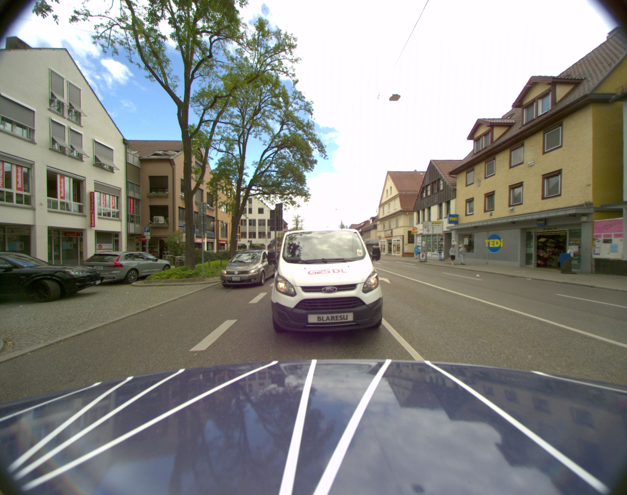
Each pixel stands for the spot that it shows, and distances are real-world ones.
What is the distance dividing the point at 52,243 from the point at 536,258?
117ft

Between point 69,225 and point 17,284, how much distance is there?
1272 cm

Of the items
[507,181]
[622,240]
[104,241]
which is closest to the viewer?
[622,240]

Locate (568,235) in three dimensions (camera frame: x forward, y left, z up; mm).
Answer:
(12227, -14105, 812)

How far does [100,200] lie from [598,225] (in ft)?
108

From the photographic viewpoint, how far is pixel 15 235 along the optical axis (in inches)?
585

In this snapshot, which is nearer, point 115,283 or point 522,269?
point 115,283

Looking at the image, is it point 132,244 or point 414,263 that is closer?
point 414,263

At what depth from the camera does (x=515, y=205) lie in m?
15.3

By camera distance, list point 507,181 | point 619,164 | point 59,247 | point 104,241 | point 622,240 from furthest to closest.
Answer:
point 104,241 > point 59,247 > point 507,181 > point 619,164 > point 622,240

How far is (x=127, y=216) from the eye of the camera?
20.8 meters

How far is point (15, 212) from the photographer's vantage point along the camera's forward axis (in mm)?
13141

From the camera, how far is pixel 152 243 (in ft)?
108

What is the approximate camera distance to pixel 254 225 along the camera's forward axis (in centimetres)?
5923

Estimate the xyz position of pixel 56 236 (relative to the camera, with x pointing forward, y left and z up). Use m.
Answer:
(17.85, 20.94, 1.11)

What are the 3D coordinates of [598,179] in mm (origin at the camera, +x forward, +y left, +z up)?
(10893, -14025, 3486)

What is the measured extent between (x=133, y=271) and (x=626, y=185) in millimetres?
23629

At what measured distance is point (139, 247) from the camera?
25800 mm

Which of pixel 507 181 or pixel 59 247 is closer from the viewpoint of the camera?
pixel 507 181

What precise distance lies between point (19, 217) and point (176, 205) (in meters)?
11.7

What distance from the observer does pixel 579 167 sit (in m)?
11.5

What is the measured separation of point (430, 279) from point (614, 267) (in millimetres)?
8180

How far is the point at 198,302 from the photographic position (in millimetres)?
7350
